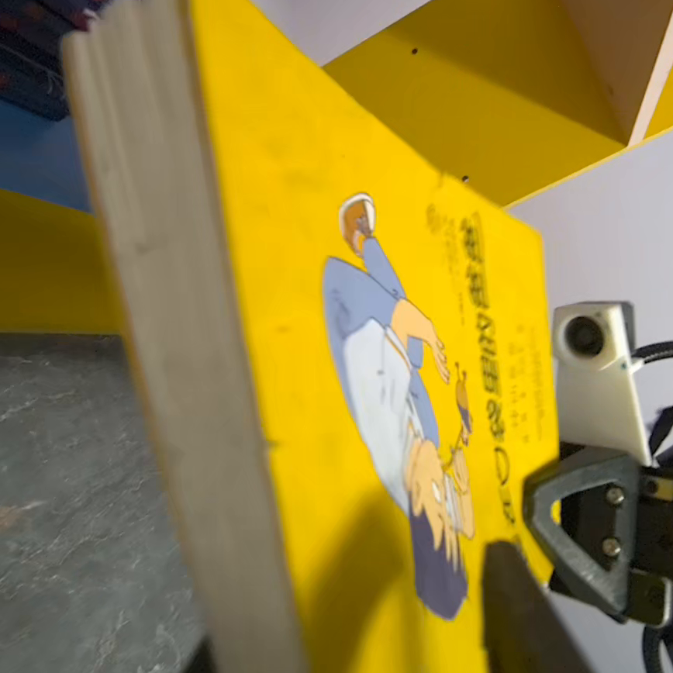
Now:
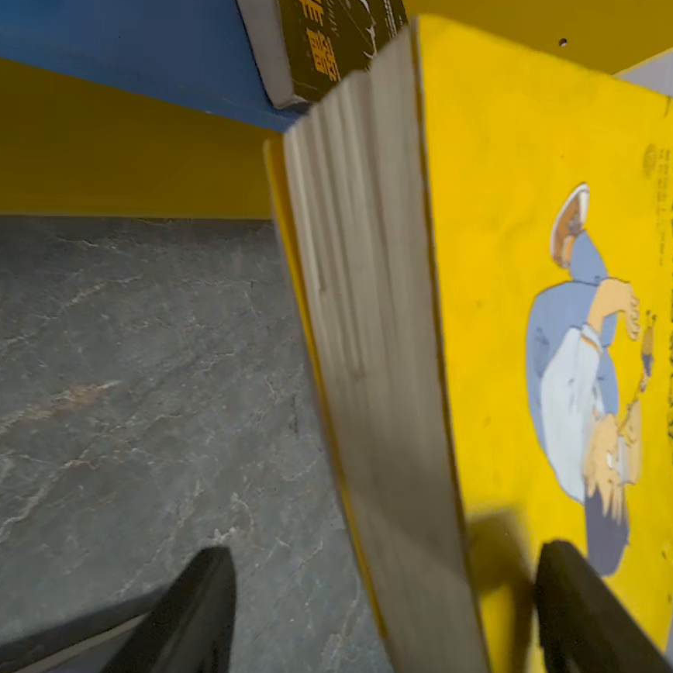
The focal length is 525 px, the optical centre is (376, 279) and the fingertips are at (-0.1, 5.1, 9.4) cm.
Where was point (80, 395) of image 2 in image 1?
[0, 517]
